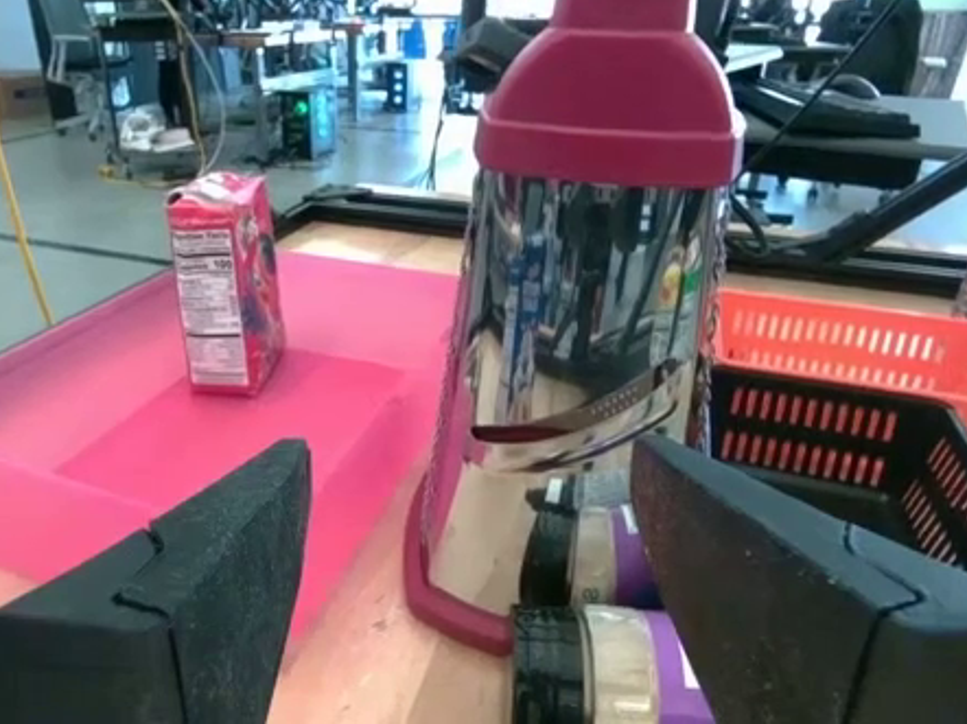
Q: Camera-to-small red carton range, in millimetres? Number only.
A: 389
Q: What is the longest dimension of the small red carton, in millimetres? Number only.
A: 133
